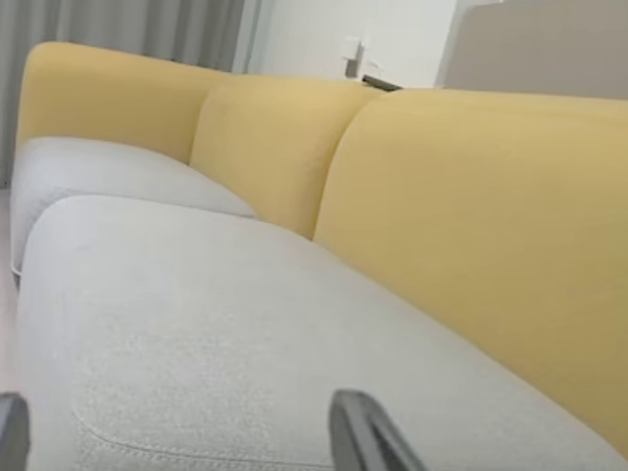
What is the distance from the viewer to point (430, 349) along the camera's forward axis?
883mm

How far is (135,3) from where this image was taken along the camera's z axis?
3468mm

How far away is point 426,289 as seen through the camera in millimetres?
1251

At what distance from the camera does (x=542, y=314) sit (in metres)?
1.001

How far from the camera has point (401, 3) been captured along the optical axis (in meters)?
2.214

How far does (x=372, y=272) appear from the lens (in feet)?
4.694

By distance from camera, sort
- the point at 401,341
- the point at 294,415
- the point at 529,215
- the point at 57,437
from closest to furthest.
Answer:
the point at 57,437 < the point at 294,415 < the point at 401,341 < the point at 529,215

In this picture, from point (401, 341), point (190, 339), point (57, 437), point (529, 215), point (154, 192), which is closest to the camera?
point (57, 437)

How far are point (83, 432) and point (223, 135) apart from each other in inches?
75.26

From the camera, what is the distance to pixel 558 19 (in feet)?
5.345

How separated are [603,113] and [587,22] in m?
0.549

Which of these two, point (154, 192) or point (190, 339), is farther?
point (154, 192)

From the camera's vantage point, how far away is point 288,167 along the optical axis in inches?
73.49

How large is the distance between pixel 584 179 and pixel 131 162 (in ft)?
4.872

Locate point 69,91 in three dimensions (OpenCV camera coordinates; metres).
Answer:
(-0.852, -0.507, 2.675)

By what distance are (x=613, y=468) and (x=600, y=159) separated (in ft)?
1.369

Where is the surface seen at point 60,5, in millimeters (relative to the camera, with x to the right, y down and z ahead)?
(-1097, -998, 3348)

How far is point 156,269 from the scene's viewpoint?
948 millimetres

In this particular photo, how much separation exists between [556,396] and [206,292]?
0.428m

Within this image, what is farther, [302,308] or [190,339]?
[302,308]

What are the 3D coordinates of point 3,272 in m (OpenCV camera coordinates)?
(-0.867, 0.093, 2.059)

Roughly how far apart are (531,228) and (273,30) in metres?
2.310
